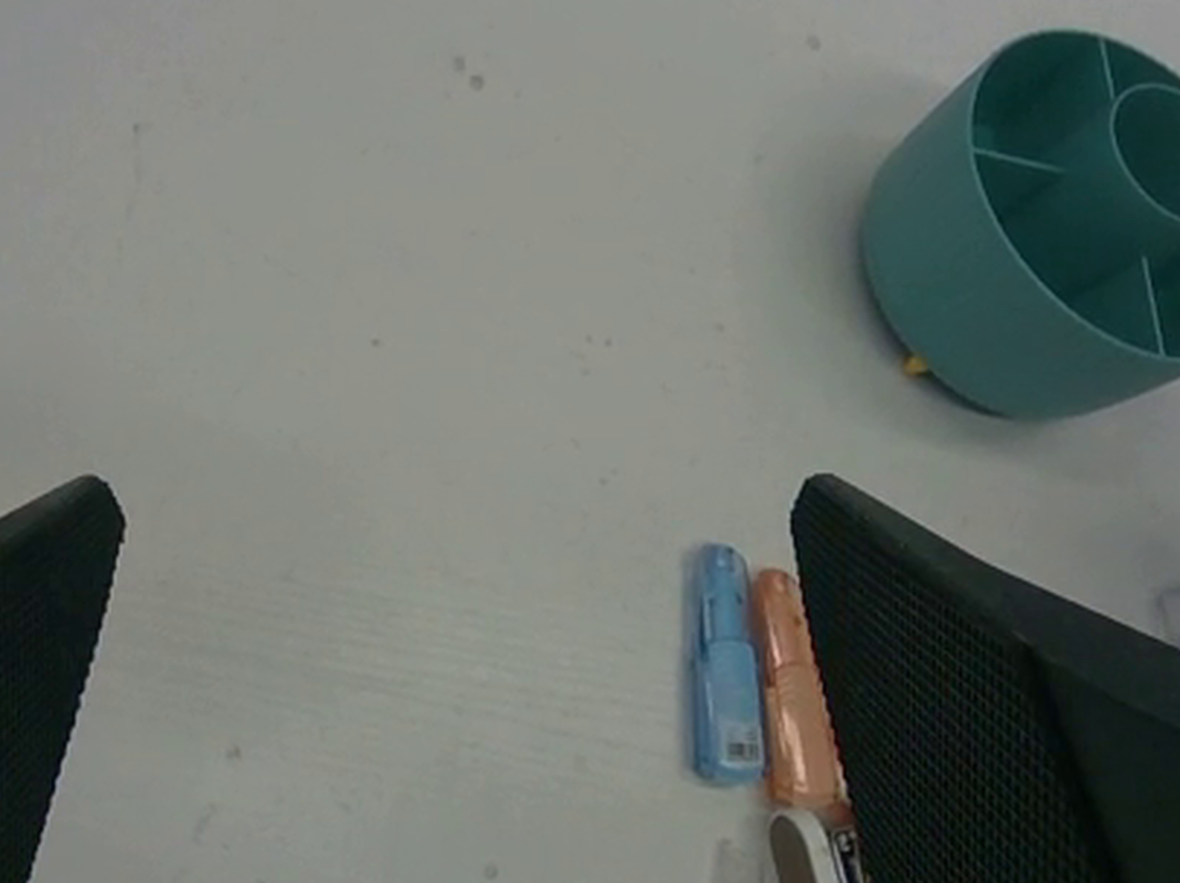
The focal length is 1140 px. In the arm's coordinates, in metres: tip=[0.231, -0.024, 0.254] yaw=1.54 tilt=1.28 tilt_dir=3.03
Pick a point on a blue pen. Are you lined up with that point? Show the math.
Blue pen: pixel (728, 692)
Going straight down, the gripper lands at: (269, 748)
Offset right in the picture ~ 0.157 m
Offset up in the picture ~ 0.022 m
Picture right, in the arm's axes = (cos(yaw), sin(yaw)) = (cos(1.54), sin(1.54)) = (0.031, 1.000)
Picture up, in the arm's axes = (-sin(yaw), cos(yaw)) = (-1.000, 0.031)
Move = offset right * picture right + offset up * picture up = 0.157 * (0.031, 1.000) + 0.022 * (-1.000, 0.031) = (-0.017, 0.158) m
Goal = tip + move = (0.231, -0.024) + (-0.017, 0.158) = (0.214, 0.134) m
Length of the move = sqrt((-0.017)**2 + 0.158**2) = 0.159 m
Lined up (within 0.02 m)? 0.159 >= 0.02, so no
